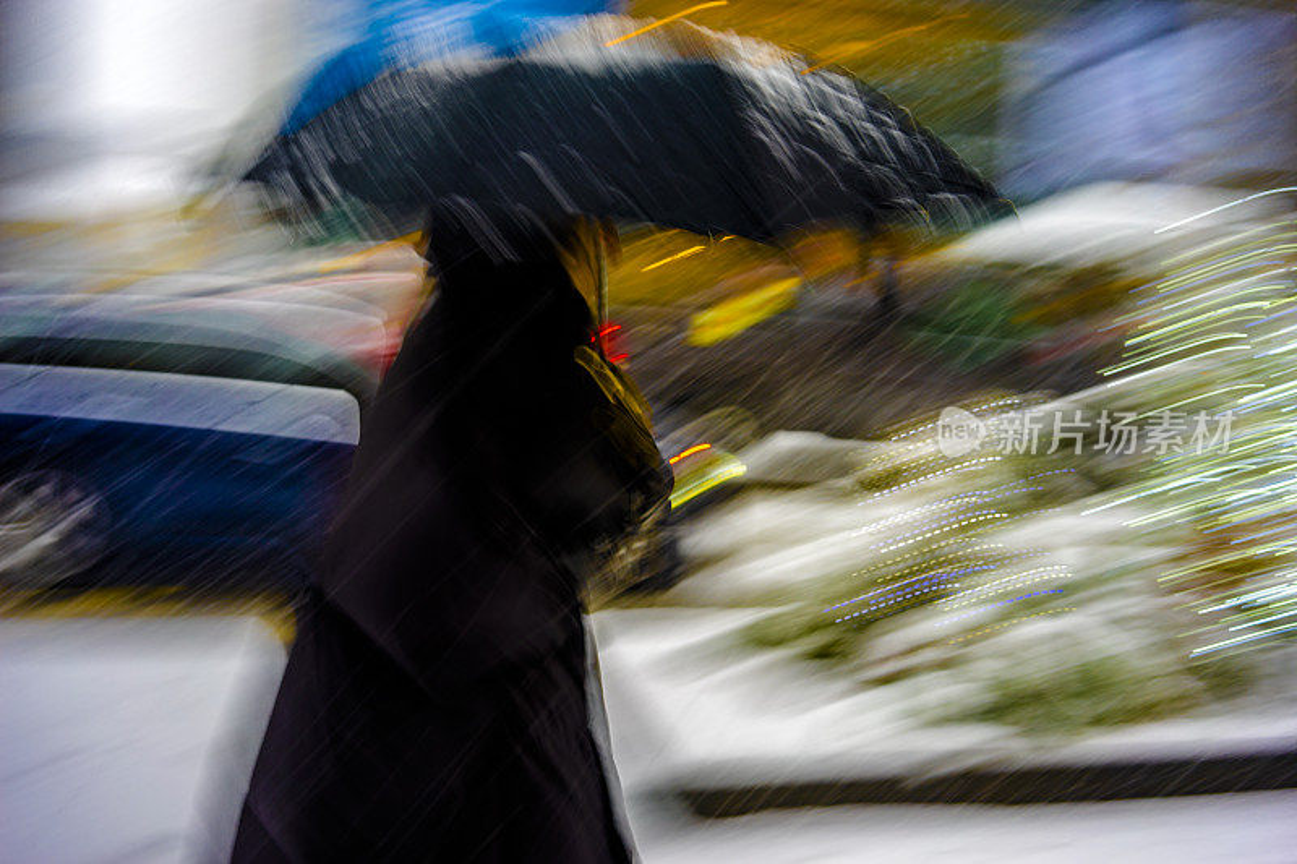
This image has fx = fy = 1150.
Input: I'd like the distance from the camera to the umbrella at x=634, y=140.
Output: 61.4 in.
